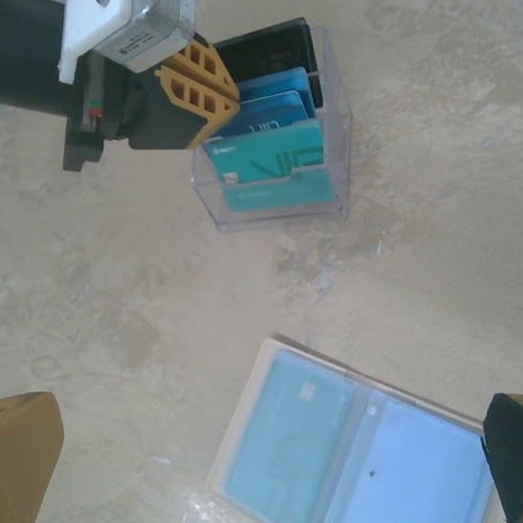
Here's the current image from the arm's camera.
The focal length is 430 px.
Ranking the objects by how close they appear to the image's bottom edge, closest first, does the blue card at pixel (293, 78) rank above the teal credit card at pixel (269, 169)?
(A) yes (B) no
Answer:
(B) no
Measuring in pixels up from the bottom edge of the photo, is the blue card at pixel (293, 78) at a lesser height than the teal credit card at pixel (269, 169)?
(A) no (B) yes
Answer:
(A) no
